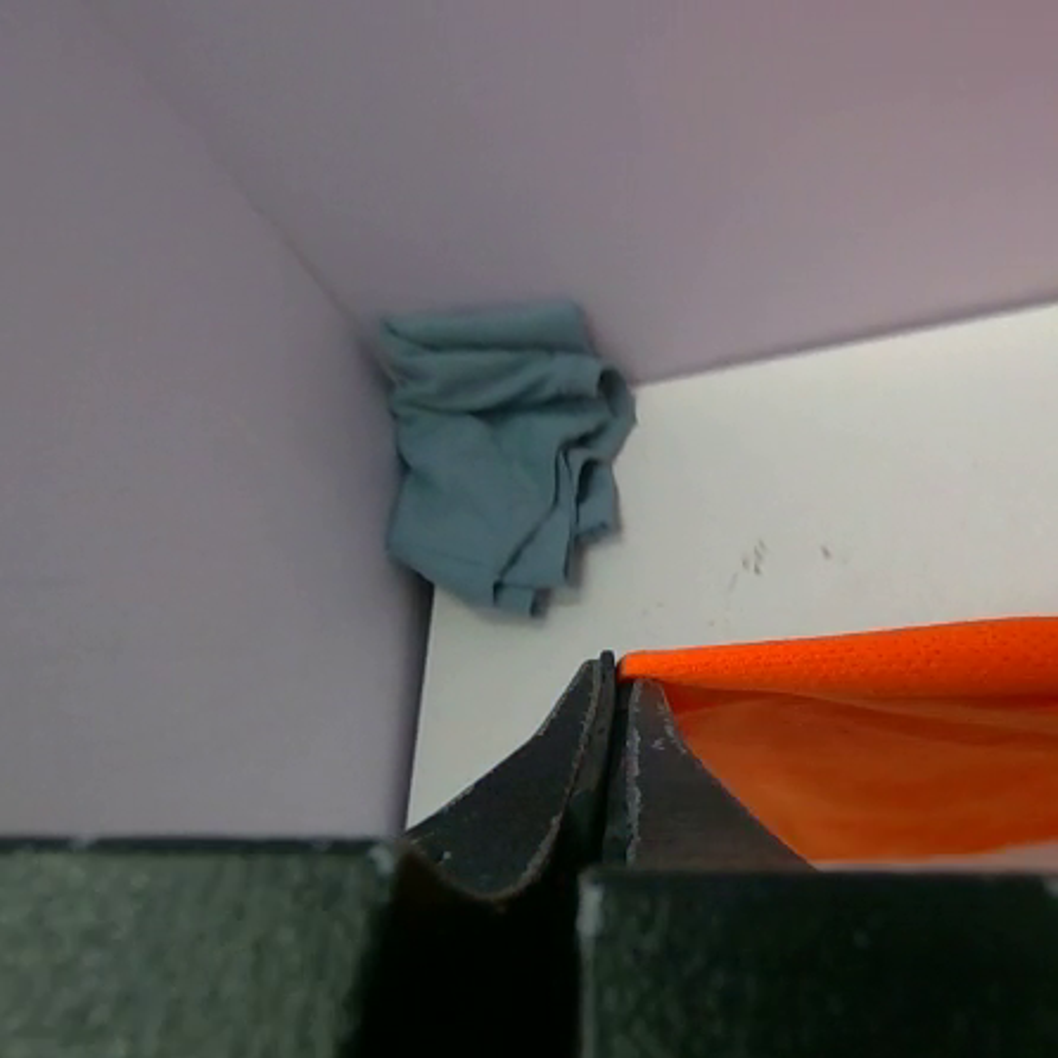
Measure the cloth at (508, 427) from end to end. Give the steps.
Physical span ~ 21.8 cm
Opposite edges: (505, 310), (515, 611)
Span in pixels = sqrt((515 - 505)**2 + (611 - 310)**2) = 301 px
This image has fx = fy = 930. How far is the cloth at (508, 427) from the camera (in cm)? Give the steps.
Distance = focal length * physical span / span in pixels = 930 * 21.8 / 301 = 67.4 cm
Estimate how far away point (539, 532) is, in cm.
65.8
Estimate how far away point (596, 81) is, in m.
0.518
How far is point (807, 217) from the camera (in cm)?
60.3
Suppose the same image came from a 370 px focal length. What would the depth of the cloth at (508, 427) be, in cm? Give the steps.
Distance = focal length * physical span / span in pixels = 370 * 21.8 / 301 = 26.8 cm
